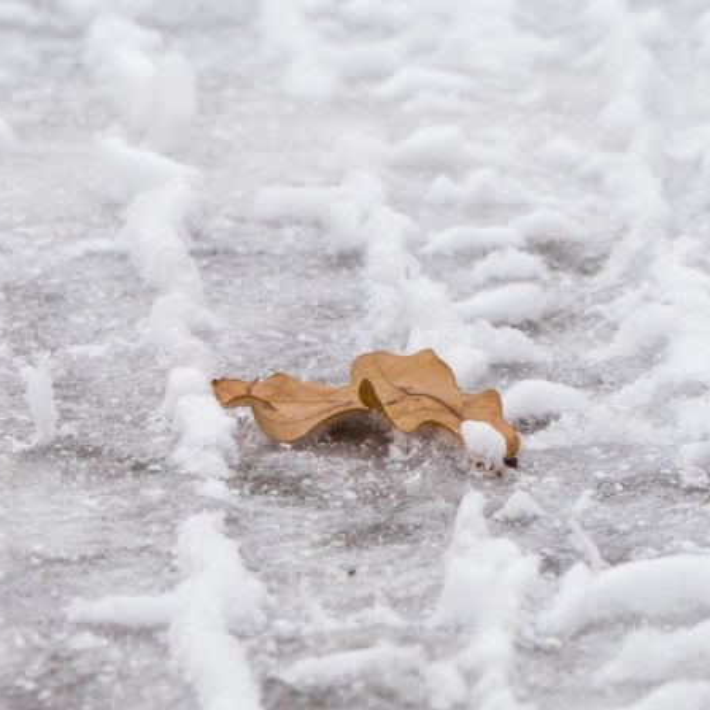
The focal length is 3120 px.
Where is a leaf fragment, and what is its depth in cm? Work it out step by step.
Position in the image: (369, 394)
Opposite edges: (216, 394), (499, 402)
Size in the image = sqrt((499 - 216)^2 + (402 - 394)^2) = 283 px
Actual size ≈ 4.8 cm
Distance from the camera = focal length * actual size / size in the image = 3120 * 4.8 / 283 = 52.9 cm
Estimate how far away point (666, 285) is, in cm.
57.6
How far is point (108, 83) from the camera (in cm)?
66.4
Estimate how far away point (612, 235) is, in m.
0.600
